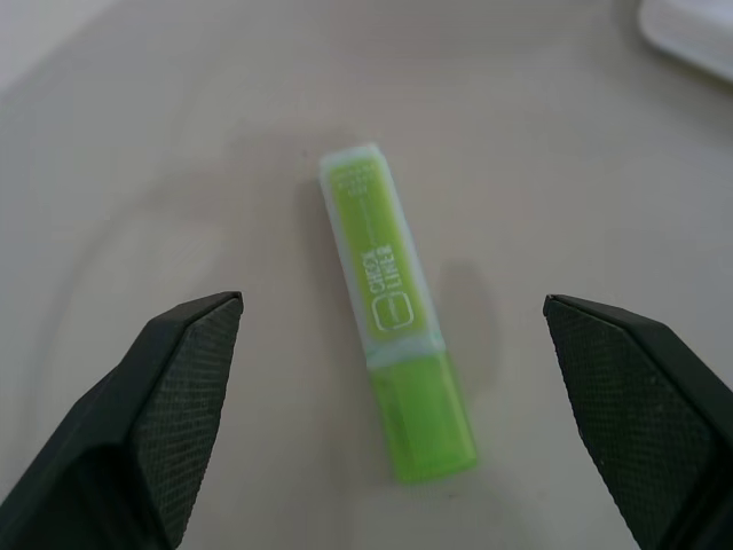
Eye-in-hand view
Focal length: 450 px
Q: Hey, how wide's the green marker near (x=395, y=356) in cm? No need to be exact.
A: 2 cm.
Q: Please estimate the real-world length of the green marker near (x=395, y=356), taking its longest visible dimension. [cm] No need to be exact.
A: 10 cm.
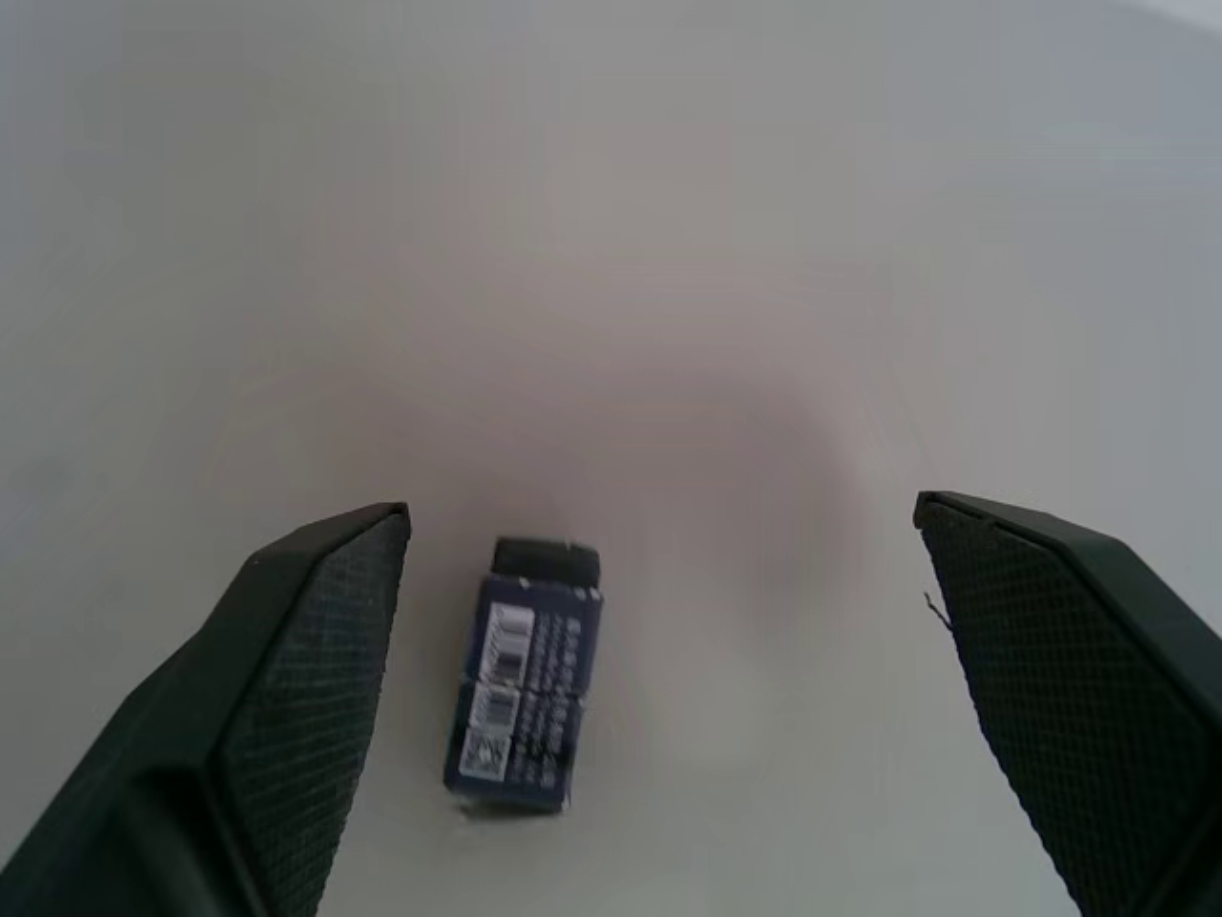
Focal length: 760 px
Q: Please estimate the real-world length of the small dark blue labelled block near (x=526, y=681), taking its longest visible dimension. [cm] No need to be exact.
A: 3 cm.
